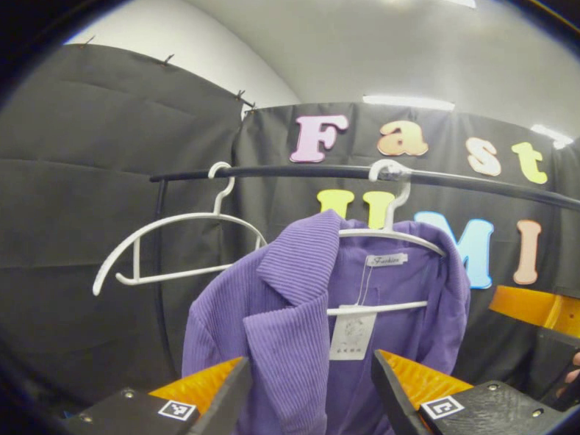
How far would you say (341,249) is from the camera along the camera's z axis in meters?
0.25

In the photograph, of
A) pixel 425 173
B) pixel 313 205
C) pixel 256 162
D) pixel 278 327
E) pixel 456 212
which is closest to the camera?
pixel 278 327

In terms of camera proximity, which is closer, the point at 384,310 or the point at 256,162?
the point at 384,310

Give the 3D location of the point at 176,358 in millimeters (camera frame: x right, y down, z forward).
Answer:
(-555, 724, 814)

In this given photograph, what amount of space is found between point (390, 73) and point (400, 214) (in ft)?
7.30

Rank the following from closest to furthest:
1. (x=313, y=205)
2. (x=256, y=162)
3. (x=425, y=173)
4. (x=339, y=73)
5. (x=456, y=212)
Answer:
(x=425, y=173), (x=456, y=212), (x=313, y=205), (x=256, y=162), (x=339, y=73)

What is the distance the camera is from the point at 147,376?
0.67 m

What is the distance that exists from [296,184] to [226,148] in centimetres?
49.5

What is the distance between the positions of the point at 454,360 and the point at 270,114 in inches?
57.06

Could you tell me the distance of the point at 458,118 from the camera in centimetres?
87.8

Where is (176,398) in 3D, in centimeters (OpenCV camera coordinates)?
(-5.6, 9.2, 6.7)

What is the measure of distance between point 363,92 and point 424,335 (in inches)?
124.06

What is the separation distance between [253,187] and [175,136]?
495 mm

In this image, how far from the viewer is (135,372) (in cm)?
62.8

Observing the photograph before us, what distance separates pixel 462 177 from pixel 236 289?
0.912 feet

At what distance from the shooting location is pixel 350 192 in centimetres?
100.2

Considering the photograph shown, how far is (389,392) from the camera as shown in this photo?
0.08m

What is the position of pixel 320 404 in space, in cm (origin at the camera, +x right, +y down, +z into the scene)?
(2.5, 19.6, 15.0)

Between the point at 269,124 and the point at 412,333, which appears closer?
the point at 412,333

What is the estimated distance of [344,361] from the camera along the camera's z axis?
263 mm

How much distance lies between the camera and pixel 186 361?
0.571 ft

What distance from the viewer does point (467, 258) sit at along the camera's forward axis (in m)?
0.70
